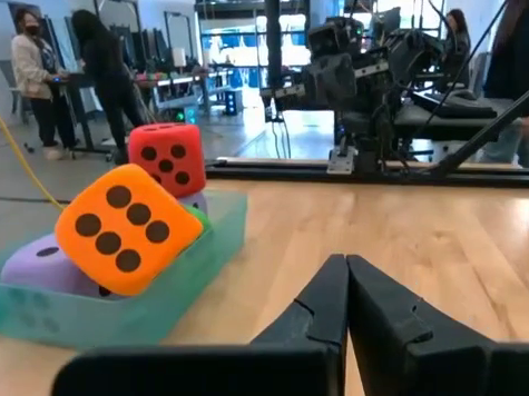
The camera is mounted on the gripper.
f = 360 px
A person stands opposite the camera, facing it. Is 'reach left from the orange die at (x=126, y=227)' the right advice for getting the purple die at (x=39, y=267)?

No

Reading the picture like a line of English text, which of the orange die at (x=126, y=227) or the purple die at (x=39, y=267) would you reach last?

The orange die

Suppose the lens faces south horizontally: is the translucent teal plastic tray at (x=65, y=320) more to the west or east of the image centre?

East

